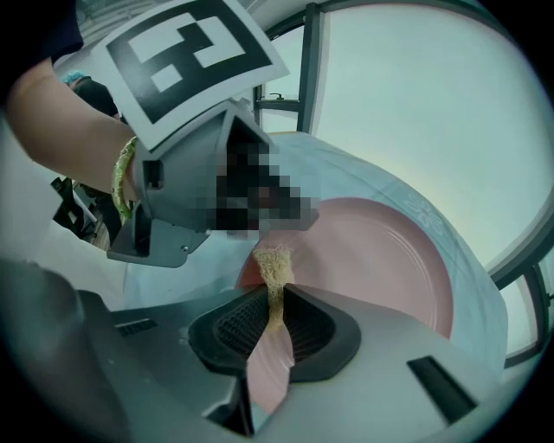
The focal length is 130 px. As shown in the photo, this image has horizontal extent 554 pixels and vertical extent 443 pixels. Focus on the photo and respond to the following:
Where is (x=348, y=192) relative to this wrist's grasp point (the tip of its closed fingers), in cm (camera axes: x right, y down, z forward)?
(17.4, -11.7, 17.4)

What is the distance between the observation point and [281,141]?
20.37 inches

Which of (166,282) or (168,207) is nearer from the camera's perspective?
(168,207)

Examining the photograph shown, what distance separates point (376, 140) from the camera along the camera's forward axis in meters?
0.60

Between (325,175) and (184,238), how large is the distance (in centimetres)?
34.1

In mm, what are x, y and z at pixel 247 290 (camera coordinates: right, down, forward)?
(-18, 43, 73)

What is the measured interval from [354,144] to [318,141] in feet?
1.30

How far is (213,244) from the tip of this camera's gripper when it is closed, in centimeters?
11.9

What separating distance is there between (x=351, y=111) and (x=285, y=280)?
105.8cm

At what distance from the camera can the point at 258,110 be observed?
1.38 metres

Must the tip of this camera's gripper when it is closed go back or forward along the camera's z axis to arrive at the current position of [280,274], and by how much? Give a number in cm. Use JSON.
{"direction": "back", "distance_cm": 2.0}

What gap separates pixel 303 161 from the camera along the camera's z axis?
38.3cm

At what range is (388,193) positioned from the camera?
0.966 feet

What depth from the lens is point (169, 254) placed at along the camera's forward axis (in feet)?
0.31

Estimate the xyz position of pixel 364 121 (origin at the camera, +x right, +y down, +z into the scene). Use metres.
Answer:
(0.546, -0.613, 0.607)

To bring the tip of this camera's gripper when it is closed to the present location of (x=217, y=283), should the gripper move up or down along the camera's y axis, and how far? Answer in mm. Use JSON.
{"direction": "down", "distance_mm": 25}

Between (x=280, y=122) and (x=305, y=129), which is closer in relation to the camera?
(x=305, y=129)

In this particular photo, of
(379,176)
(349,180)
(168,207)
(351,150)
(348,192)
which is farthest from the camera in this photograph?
(351,150)

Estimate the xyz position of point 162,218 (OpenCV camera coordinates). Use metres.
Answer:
(-0.069, -0.001, 0.063)

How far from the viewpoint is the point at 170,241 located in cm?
9.2

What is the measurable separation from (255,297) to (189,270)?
138mm

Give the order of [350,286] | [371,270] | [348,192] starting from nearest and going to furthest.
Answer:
1. [350,286]
2. [371,270]
3. [348,192]

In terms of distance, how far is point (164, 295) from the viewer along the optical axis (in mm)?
124

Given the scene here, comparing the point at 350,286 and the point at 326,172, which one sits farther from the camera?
the point at 326,172

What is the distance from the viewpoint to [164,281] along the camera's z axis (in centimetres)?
13.6

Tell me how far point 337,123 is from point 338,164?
0.69 metres
